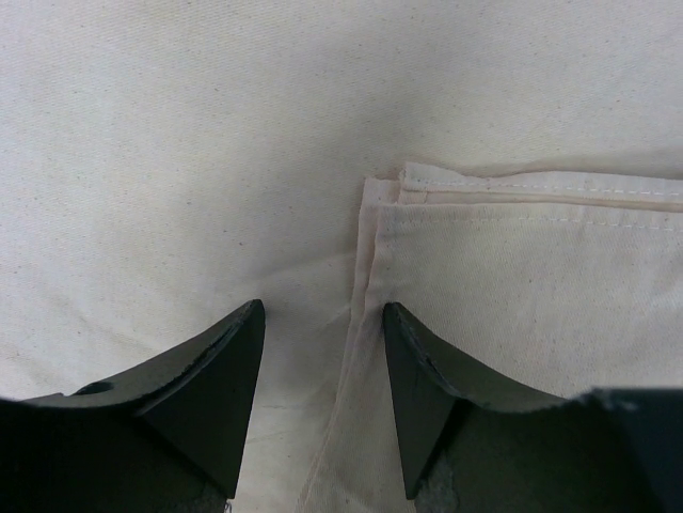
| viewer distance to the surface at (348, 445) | 16.9 cm |
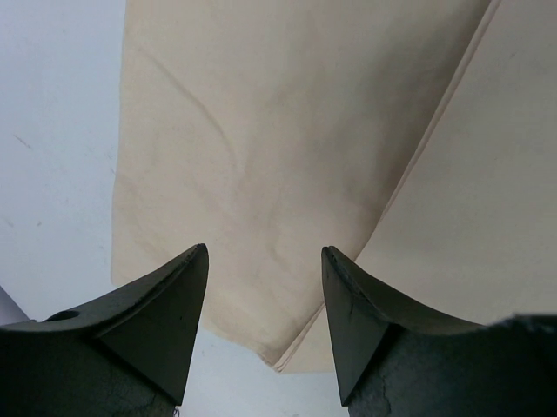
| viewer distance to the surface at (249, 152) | 24.1 cm |
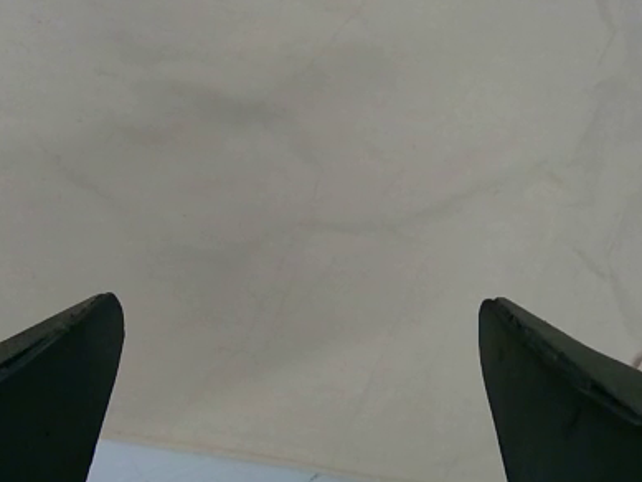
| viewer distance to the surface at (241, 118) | 31.8 cm |
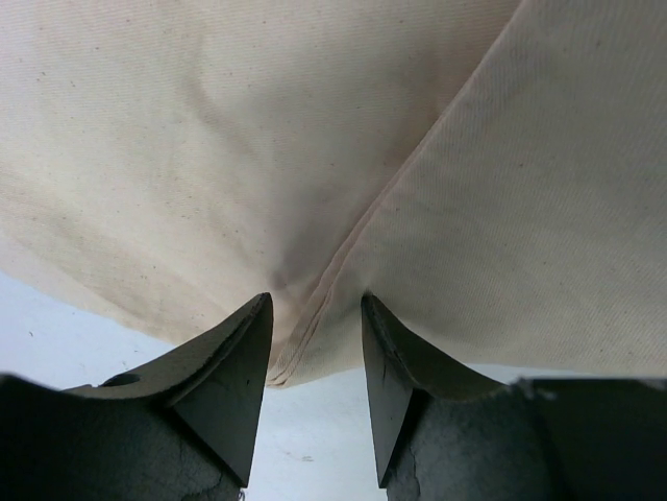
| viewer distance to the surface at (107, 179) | 14.6 cm |
